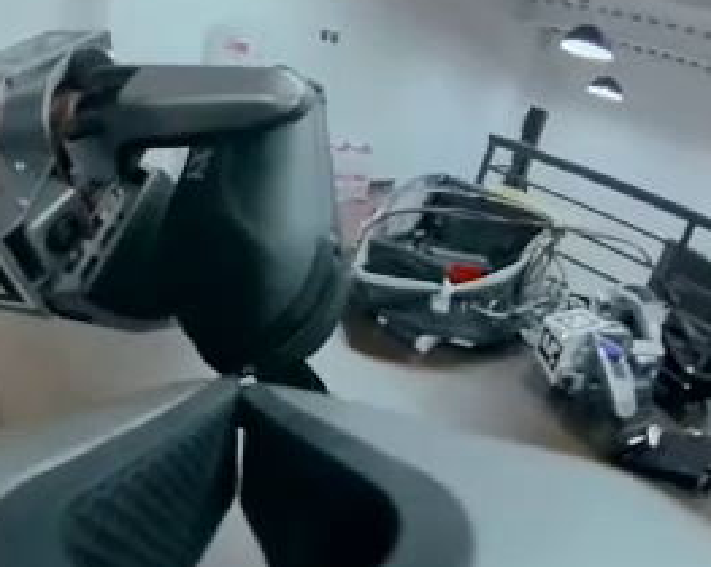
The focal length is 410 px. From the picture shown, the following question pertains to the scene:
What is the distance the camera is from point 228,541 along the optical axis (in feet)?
0.726

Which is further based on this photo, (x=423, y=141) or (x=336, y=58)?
(x=423, y=141)

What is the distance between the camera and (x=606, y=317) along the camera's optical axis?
71.3 centimetres

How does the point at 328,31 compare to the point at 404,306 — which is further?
the point at 328,31

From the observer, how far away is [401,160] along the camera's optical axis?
4344 mm

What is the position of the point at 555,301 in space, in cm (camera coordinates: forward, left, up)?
(72.4, -34.4, -4.0)

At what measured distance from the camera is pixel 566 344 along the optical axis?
1.835 feet

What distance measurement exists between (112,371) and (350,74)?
11.002 feet

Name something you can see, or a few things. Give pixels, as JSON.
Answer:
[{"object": "case", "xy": [239, 211]}]

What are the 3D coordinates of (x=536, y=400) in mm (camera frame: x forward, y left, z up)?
(549, -235, -156)

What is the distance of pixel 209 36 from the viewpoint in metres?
1.989

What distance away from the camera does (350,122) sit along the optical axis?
3454 millimetres

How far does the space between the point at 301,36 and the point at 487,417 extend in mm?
2880

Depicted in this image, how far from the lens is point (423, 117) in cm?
426.4

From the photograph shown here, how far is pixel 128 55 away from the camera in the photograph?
1.563 m

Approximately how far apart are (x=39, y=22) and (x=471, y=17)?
14.375 feet

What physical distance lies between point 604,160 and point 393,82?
360.8 centimetres

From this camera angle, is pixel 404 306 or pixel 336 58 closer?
pixel 404 306
